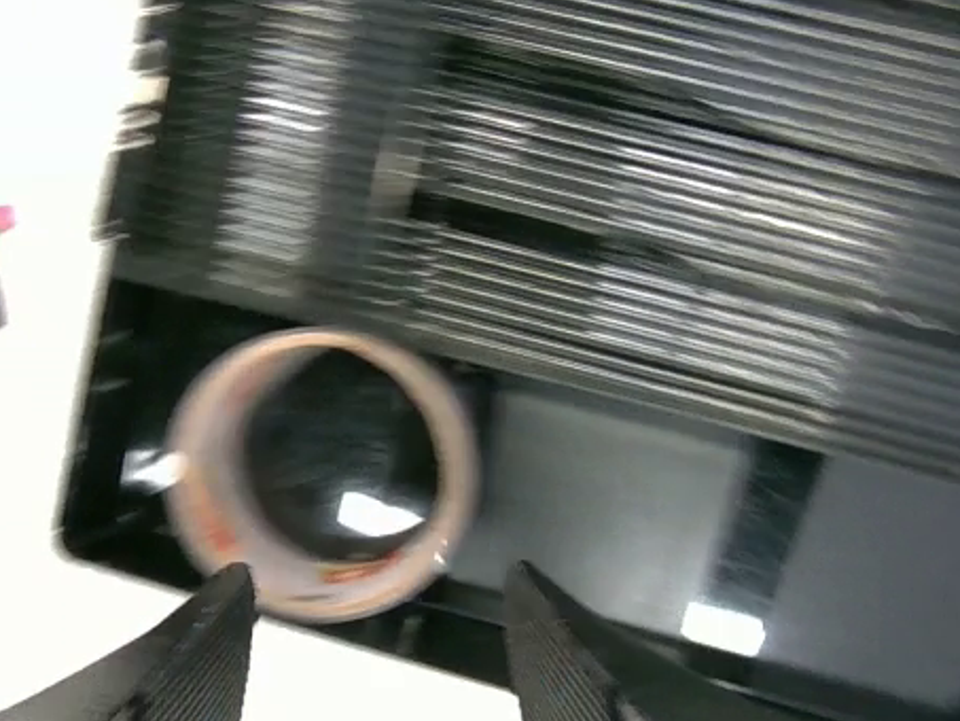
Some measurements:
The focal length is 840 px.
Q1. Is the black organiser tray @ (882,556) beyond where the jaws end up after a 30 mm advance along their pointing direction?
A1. yes

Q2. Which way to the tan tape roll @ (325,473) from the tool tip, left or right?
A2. From what I can see, left.

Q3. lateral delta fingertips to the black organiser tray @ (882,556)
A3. Maybe 158 mm right.

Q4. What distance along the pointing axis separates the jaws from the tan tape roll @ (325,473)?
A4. 96 mm more.

